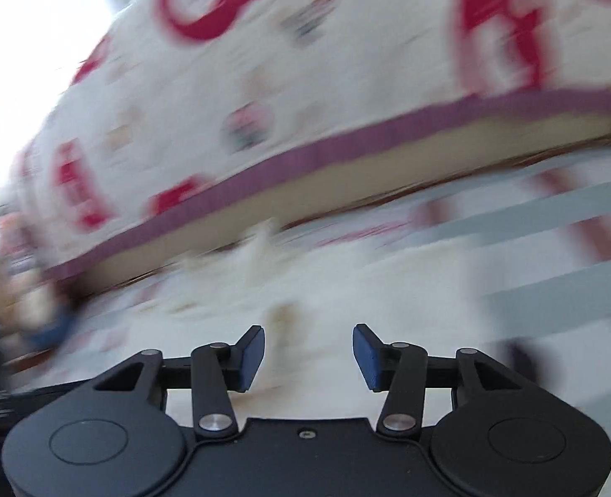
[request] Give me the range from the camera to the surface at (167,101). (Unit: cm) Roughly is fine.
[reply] 47cm
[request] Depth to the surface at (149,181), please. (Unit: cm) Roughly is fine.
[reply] 58cm
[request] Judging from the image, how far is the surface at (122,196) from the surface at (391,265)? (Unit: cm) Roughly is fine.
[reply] 60cm
